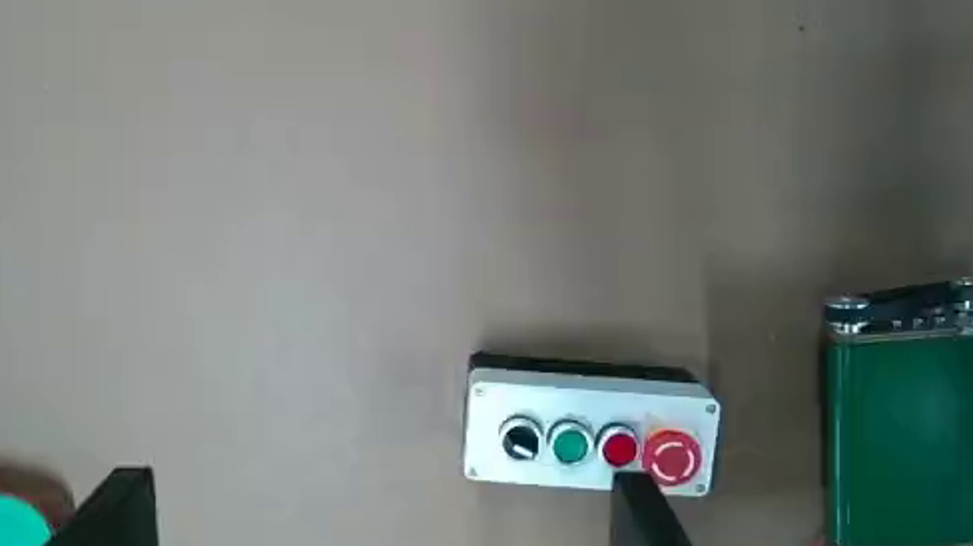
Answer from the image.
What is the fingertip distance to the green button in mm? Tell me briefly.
388 millimetres away.
